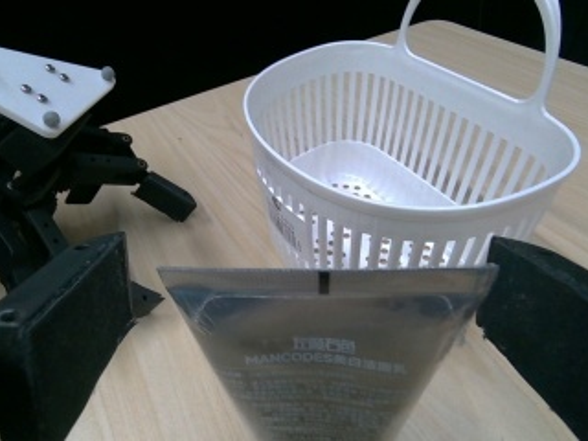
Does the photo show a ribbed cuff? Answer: nope
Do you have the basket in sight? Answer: yep
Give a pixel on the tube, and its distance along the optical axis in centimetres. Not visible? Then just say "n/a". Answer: (326,350), 8.6 cm
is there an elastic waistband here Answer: nope
